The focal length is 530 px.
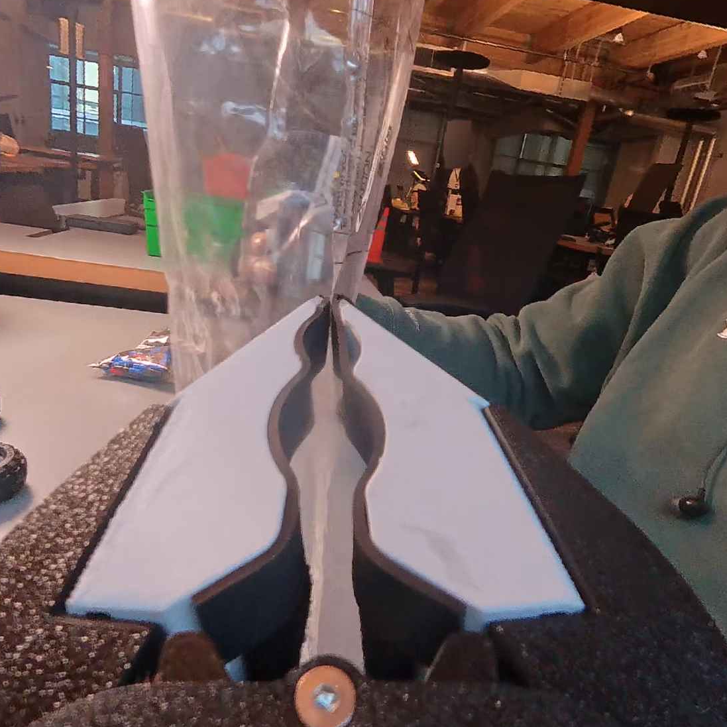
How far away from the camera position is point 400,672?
0.861ft

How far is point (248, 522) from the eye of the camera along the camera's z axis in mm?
74

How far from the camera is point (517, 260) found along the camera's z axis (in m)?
1.409

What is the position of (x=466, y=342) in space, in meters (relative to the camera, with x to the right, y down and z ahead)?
(0.106, -0.022, 0.567)

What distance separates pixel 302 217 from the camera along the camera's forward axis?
0.146 meters

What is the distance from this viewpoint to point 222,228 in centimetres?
15.2

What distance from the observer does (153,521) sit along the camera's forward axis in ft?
0.241

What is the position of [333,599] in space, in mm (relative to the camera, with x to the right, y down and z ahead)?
(-18, 137, 310)

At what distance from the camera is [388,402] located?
0.326ft

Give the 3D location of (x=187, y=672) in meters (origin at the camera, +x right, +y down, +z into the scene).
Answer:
(-0.019, 0.033, 0.057)

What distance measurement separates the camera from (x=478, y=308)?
1230mm

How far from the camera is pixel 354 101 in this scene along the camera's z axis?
0.447 ft
